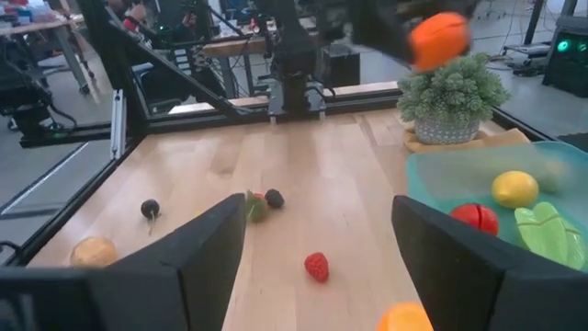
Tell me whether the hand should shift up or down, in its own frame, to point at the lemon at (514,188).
Shift down.
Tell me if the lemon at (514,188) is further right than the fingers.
Yes.
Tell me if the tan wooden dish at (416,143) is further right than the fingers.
Yes.
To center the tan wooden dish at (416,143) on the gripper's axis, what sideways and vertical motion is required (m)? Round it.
Go 0.19 meters right and 0.08 meters down.
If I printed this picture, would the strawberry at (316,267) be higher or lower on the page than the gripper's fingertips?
The strawberry at (316,267) is lower in the picture.
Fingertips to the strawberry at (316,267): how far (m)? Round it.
0.21 meters from the fingertips.
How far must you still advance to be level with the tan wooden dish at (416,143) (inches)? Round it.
14 inches forward.
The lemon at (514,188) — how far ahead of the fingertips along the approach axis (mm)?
Looks like 205 millimeters.
